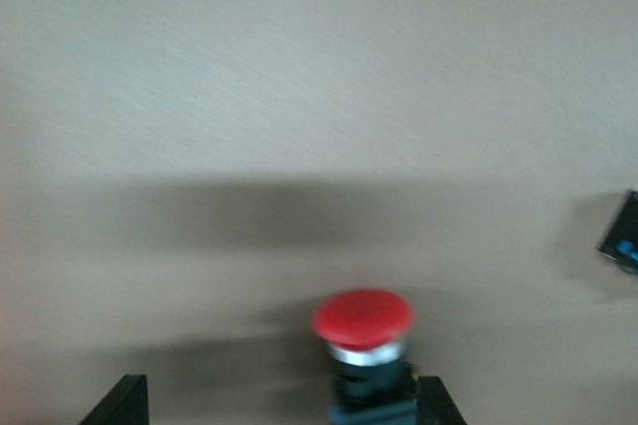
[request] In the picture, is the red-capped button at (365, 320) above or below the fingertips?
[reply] Above
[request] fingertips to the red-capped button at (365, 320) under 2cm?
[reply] Nope
